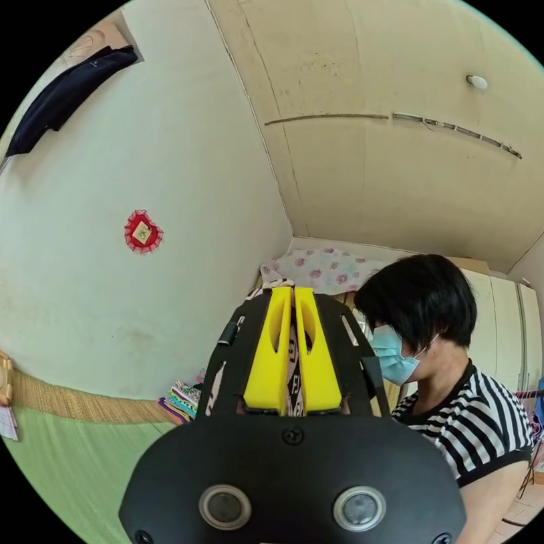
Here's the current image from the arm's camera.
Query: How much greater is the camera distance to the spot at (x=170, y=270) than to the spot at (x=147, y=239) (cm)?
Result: About 20 cm.
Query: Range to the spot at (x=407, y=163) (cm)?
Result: I'd say 144 cm.
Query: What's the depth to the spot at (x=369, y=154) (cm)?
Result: Close to 158 cm.
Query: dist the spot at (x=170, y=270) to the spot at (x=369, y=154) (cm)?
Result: They're about 213 cm apart.
